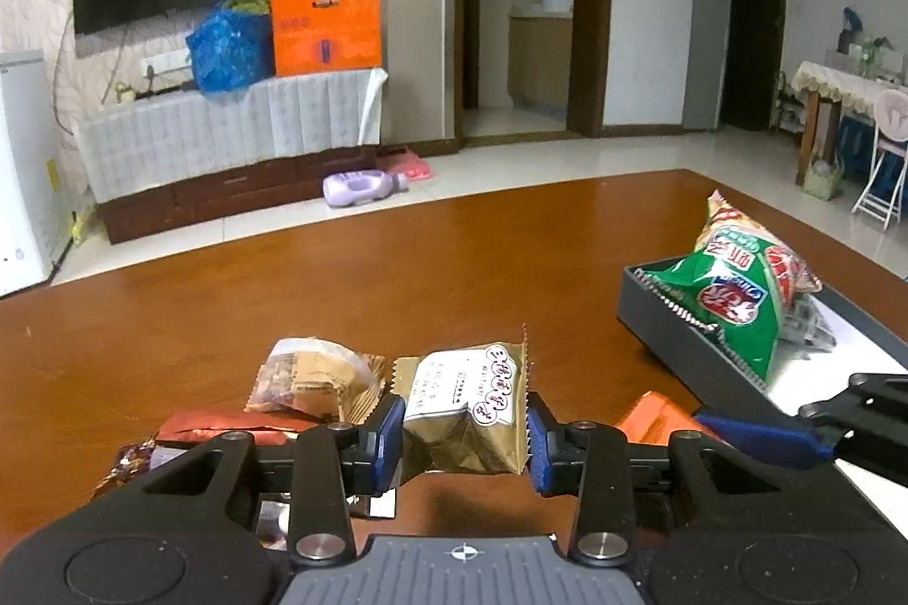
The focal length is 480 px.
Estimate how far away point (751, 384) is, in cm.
23.0
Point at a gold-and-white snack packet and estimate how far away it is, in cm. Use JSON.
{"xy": [467, 401], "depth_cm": 13.3}
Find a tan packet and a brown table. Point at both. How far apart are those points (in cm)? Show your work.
Tan packet: pixel (316, 376), depth: about 24.2 cm
Brown table: pixel (389, 273), depth: about 41.9 cm
Difference in the image plane: about 6.1 cm
Depth difference = 41.9 - 24.2 = 17.7 cm
Distance = sqrt(difference in the image plane^2 + depth difference^2) = sqrt(6.1^2 + 17.7^2) = 18.7 cm
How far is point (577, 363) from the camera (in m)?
0.316
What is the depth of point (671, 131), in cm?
313.8
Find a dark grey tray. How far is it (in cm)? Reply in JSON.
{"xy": [664, 329], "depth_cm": 30.1}
